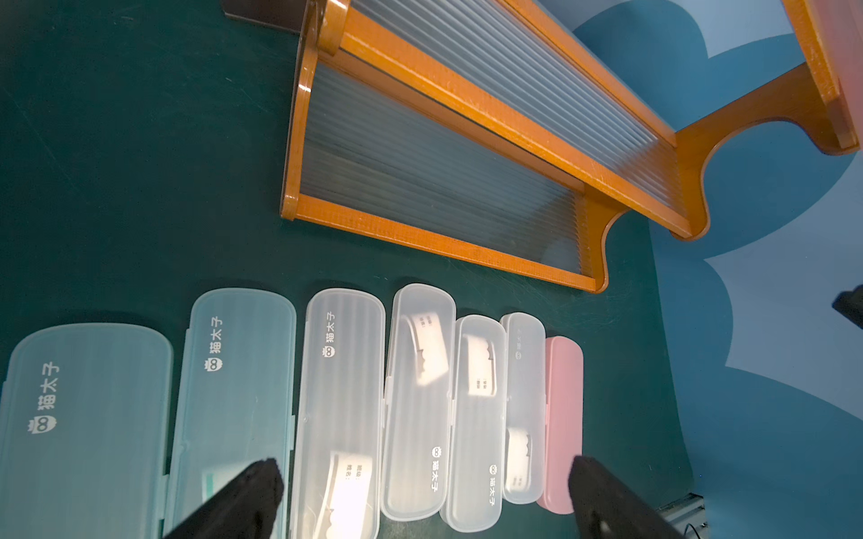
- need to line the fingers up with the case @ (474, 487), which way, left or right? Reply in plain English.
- I'm going with right.
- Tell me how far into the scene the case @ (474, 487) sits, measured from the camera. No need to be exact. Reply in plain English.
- Looks like 13 inches.
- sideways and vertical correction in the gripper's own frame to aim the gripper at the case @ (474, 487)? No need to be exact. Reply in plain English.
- Shift 2 inches right and 9 inches down.
